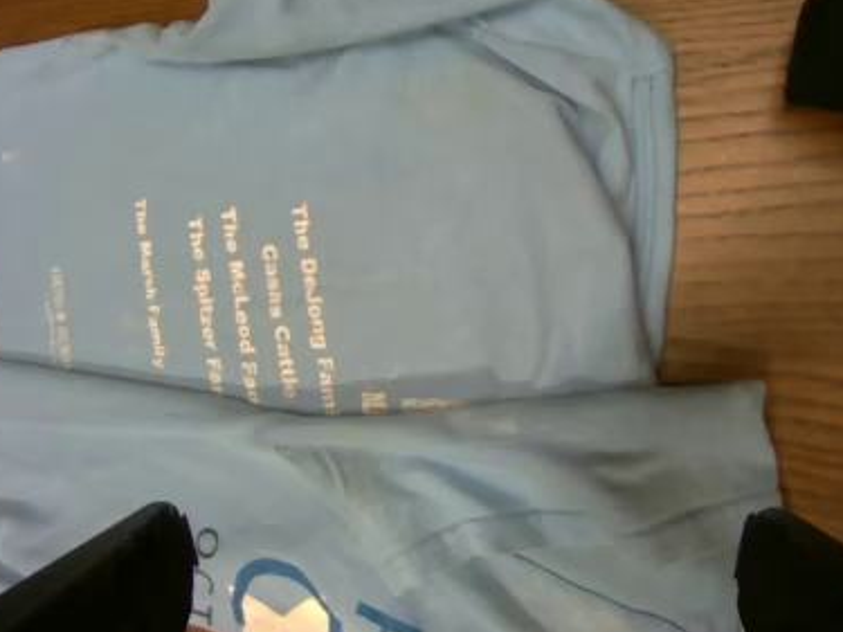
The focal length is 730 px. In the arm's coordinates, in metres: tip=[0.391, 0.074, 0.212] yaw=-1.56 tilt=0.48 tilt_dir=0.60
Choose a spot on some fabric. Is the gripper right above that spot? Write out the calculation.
Fabric: at (306, 203)
Going straight down, the gripper lands at: (614, 346)
Gap right in the picture ≈ -0.144 m
Gap up in the picture ≈ 0.062 m
Picture right, in the arm's axes = (cos(yaw), sin(yaw)) = (cos(-1.56), sin(-1.56)) = (0.011, -1.000)
Picture up, in the arm's axes = (-sin(yaw), cos(yaw)) = (1.000, 0.011)
Move = gap right · picture right + gap up · picture up = -0.144 · (0.011, -1.000) + 0.062 · (1.000, 0.011) = (0.060, 0.145) m
Target = tip + move = (0.391, 0.074) + (0.060, 0.145) = (0.451, 0.219) m
Length of the move = √(0.060² + 0.145²) = 0.157 m
Lined up (within 0.02 m)? 0.157 ≥ 0.02, so no
